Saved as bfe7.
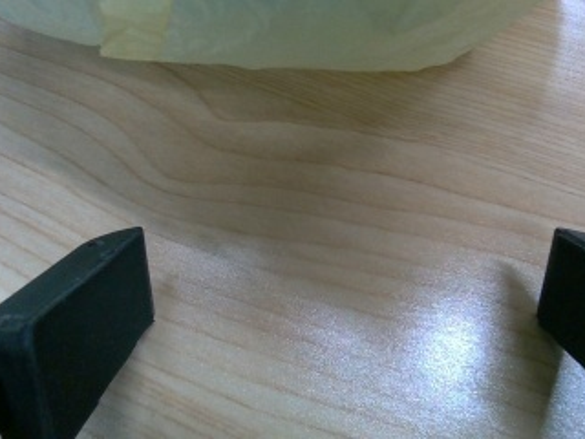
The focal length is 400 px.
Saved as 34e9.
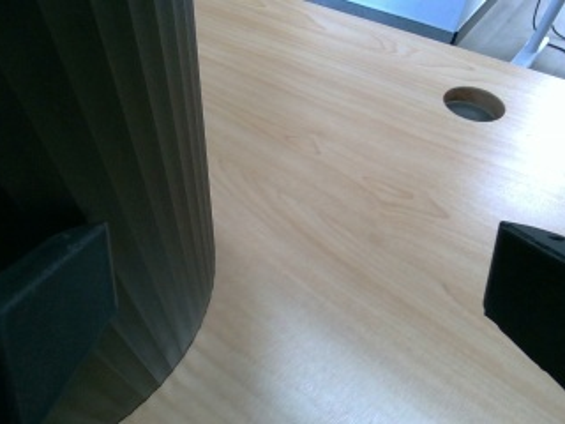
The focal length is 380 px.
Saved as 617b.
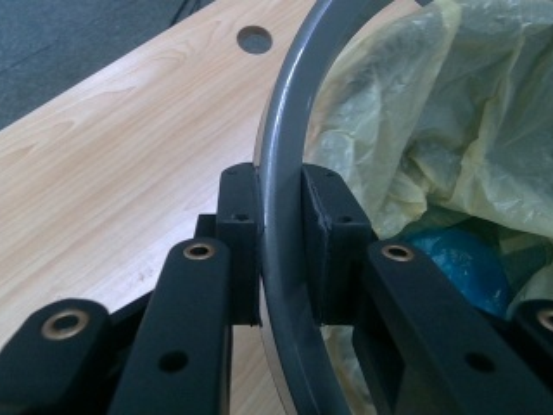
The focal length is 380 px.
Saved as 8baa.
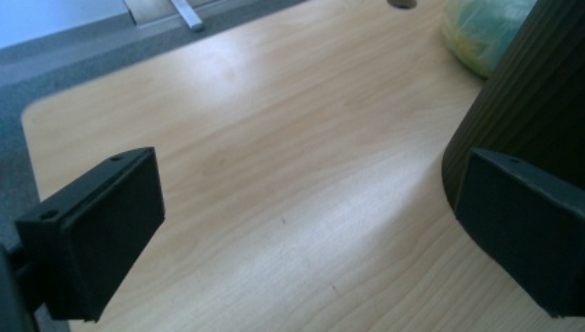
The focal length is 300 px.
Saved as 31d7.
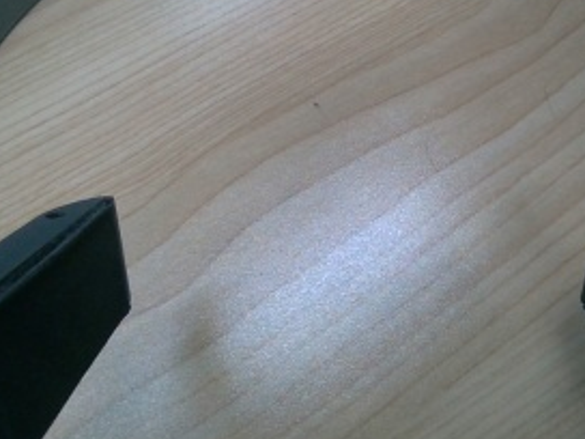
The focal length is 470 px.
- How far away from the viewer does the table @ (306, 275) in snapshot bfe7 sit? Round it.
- Around 0.10 meters
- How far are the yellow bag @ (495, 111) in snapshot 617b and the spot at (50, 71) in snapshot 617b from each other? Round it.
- Around 1.25 meters
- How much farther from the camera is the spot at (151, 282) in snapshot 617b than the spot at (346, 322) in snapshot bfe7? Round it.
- 0.28 meters
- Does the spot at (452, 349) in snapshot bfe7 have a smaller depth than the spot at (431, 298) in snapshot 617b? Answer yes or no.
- No
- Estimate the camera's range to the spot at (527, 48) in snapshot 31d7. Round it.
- Around 0.14 meters
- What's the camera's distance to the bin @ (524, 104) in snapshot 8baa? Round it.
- Around 0.18 meters
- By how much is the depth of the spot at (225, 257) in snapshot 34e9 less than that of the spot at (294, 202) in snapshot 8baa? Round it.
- 0.05 meters
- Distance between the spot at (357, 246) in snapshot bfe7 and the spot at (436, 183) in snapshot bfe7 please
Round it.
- Around 0.03 meters
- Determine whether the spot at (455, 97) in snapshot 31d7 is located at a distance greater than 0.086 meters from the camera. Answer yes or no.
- Yes
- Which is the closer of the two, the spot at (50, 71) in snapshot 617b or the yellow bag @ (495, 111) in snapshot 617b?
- The yellow bag @ (495, 111) in snapshot 617b
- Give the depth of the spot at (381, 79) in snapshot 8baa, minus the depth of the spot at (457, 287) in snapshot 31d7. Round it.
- 0.26 meters
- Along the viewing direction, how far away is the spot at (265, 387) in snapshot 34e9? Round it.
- Around 0.19 meters
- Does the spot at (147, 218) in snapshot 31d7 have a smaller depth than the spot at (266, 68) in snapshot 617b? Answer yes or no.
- Yes
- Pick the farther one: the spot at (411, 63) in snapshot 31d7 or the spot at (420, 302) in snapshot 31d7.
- The spot at (411, 63) in snapshot 31d7
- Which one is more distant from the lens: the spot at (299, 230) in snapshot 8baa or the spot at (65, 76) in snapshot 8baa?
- The spot at (65, 76) in snapshot 8baa
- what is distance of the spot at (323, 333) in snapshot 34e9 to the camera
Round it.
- Around 0.21 meters
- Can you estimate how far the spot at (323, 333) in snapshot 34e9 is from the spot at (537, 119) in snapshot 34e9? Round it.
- Around 0.26 meters
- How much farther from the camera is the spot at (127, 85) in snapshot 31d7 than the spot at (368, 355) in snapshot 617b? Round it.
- 0.07 meters
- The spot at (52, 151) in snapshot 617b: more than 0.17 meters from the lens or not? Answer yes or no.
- Yes
